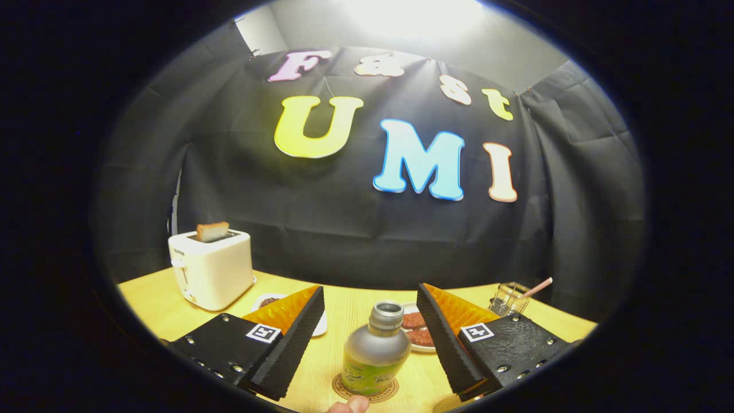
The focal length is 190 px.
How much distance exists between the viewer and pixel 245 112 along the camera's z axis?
1.747 ft

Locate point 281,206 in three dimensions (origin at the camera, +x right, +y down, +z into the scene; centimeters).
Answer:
(-29.3, -2.6, 55.3)

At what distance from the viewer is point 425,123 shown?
2.006 ft

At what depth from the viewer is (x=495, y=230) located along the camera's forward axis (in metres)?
0.634

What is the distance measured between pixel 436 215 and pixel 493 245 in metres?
0.302

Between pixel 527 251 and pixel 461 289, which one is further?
pixel 527 251

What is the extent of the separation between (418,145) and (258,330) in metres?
0.671

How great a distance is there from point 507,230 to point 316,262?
0.756 meters

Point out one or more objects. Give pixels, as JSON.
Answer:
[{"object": "round brown coaster", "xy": [385, 393]}, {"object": "yellow wooden bench", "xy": [154, 310]}, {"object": "green label", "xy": [370, 376]}, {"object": "white toaster", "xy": [210, 267]}]

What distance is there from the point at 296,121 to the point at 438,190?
574 millimetres

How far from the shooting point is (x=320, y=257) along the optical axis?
1.847 ft

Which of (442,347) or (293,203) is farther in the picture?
(293,203)

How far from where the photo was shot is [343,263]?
0.570 metres

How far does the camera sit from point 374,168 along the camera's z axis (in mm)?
584

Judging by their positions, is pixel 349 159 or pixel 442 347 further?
pixel 349 159

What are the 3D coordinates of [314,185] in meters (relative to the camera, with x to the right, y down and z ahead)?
(-0.184, -0.102, 0.564)

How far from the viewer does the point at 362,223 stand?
22.71 inches

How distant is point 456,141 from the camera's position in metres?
0.619
